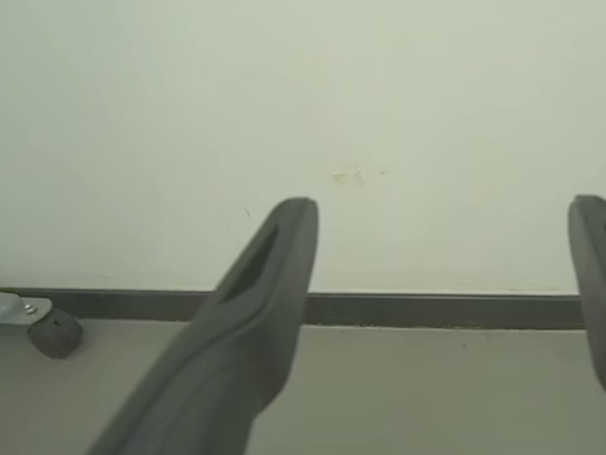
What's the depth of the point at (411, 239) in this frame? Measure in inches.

That's 26.1 inches.

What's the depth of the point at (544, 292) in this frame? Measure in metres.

It's about 0.639 metres away.

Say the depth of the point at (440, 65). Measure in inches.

It's roughly 20.7 inches from the lens.

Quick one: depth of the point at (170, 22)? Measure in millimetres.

Around 609 millimetres.

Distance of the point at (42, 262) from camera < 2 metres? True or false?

true

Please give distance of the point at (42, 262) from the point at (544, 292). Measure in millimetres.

Looks like 634 millimetres.

